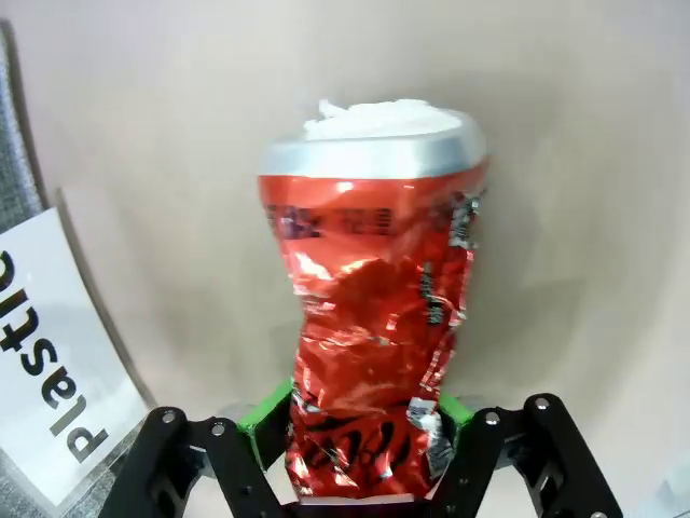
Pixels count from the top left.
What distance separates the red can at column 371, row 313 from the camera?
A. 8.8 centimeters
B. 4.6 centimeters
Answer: A
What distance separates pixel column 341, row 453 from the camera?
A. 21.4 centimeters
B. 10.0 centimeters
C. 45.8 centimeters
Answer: B
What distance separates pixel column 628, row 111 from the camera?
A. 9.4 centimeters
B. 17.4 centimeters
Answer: A
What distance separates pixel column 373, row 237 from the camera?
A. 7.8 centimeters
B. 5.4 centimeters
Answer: A
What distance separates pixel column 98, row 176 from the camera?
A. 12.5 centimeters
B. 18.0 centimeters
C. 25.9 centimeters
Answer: A
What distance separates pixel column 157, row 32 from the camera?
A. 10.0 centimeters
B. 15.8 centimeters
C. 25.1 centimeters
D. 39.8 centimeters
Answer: A
